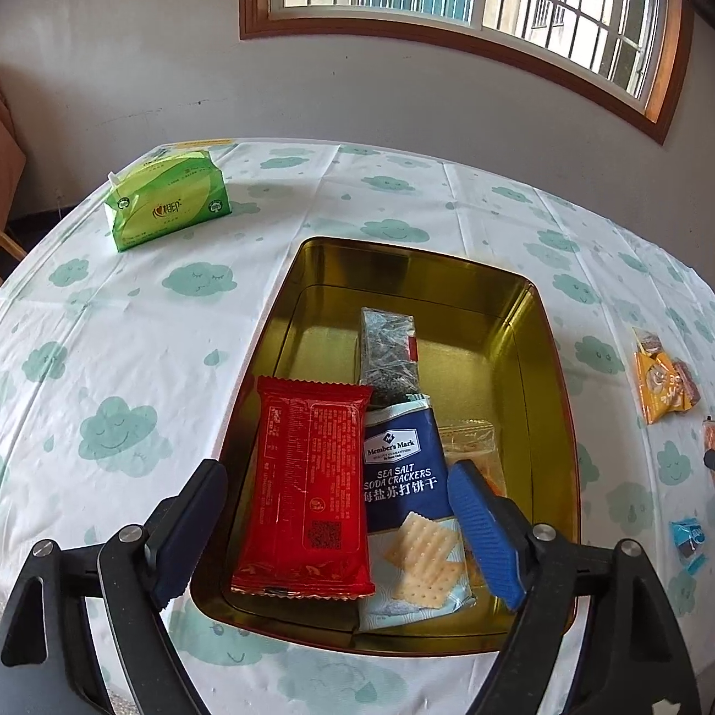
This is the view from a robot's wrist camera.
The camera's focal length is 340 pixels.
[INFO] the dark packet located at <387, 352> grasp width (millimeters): 36
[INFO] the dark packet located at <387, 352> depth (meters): 0.199
